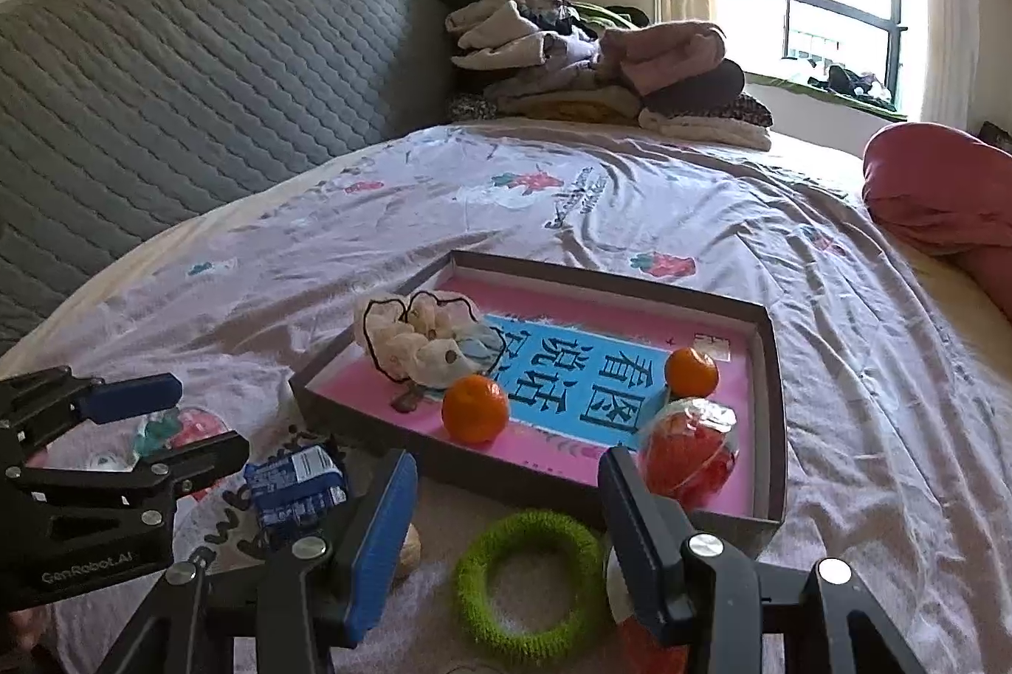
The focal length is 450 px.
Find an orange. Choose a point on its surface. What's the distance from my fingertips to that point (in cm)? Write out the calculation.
Where the fingertips would meet: pixel (514, 468), depth ≈ 12.9 cm
Orange: pixel (476, 411), depth ≈ 25.4 cm
Ahead = object depth - fingertip depth = 25.4 - 12.9 = 12.5 cm
Right of the fingertips ≈ -2.1 cm
Down from the fingertips ≈ 0.2 cm
Distance = √(ahead² + right² + down²) = √(12.5² + (-2.1)² + 0.2²) = 12.7 cm
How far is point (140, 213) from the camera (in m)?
0.557
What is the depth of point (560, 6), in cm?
120.7
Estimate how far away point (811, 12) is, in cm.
203.1
